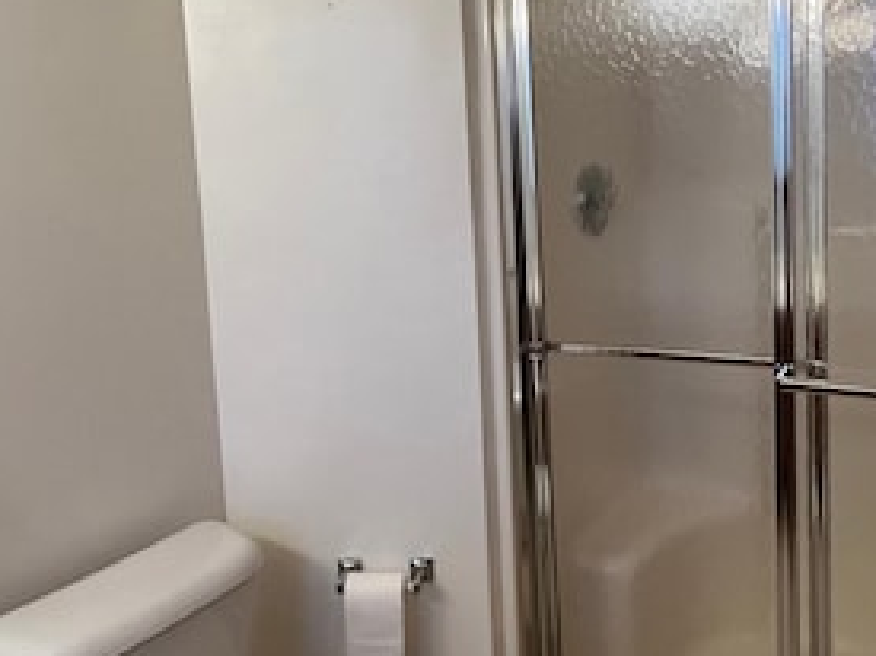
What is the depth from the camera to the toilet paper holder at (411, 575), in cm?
172.6
